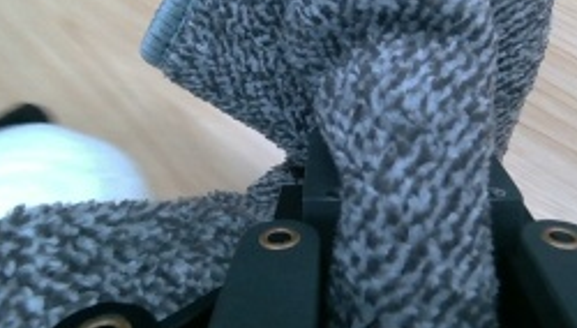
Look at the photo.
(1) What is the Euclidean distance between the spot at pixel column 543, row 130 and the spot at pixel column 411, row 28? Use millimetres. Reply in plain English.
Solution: The actual distance between the spot at pixel column 543, row 130 and the spot at pixel column 411, row 28 is close to 216 millimetres.
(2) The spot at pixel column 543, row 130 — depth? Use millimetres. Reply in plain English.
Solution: Measured from the camera, the spot at pixel column 543, row 130 is 251 millimetres away.
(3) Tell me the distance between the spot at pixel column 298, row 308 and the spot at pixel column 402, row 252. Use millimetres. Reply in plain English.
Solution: The Euclidean distance from the spot at pixel column 298, row 308 to the spot at pixel column 402, row 252 measures 15 millimetres.
